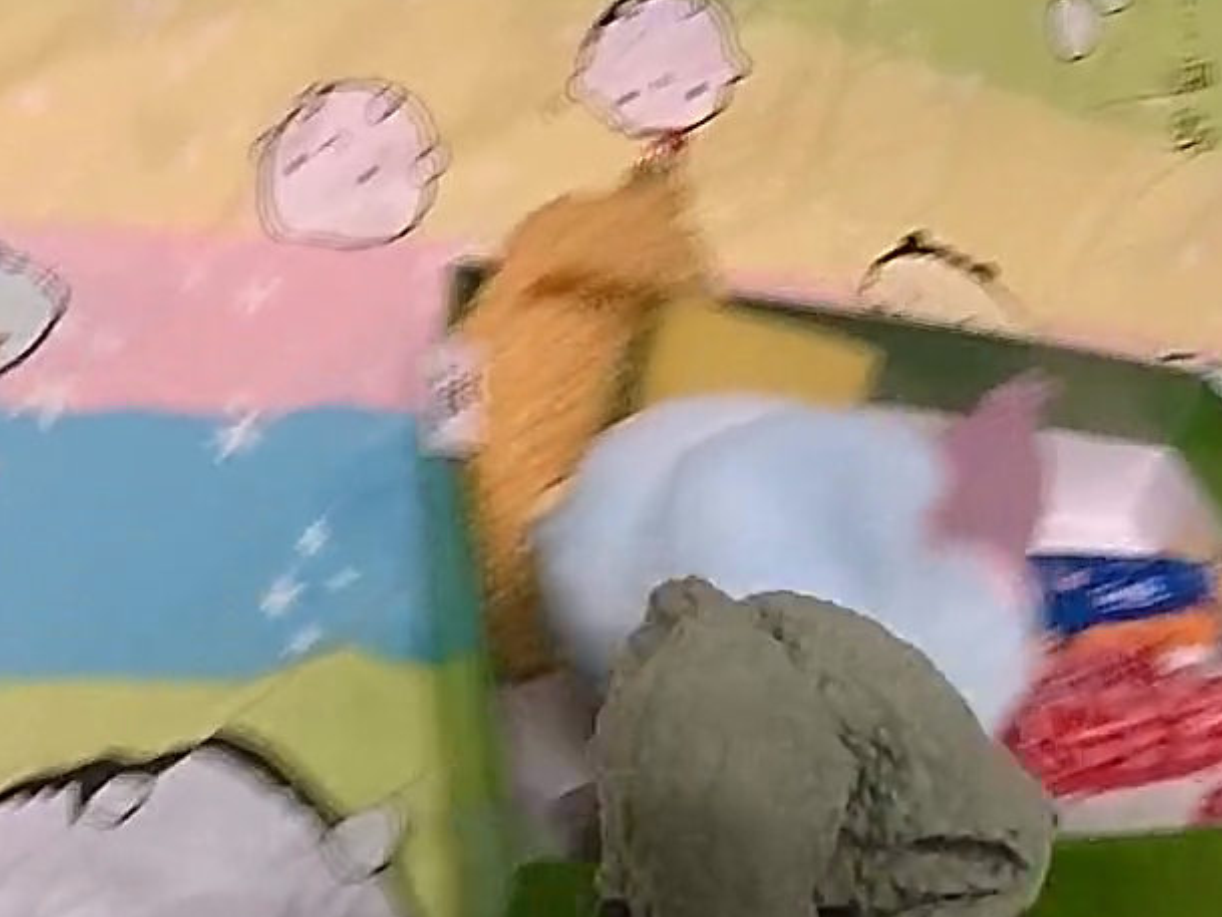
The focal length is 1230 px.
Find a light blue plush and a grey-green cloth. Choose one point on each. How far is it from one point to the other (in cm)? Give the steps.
Light blue plush: at (741, 494), depth: about 21.0 cm
Grey-green cloth: at (787, 765), depth: about 12.3 cm
Difference in the image plane: about 3.7 cm
Depth difference = 21.0 - 12.3 = 8.7 cm
Straight-line distance = sqrt(difference in the image plane^2 + depth difference^2) = sqrt(3.7^2 + 8.7^2) = 9.5 cm
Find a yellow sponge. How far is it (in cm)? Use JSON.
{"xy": [697, 350], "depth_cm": 27.8}
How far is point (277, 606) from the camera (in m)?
0.315
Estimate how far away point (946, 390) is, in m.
0.387
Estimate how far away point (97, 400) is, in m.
0.355
